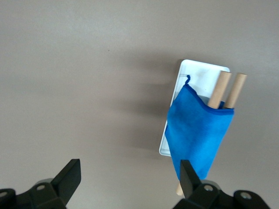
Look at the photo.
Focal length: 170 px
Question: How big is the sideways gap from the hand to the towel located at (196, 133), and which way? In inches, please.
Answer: My estimate is 4.2 in right.

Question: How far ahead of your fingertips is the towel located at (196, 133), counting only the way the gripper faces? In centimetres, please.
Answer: 13.1 cm in the pointing direction.

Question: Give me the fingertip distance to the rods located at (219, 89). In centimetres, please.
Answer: It's 21.3 cm.

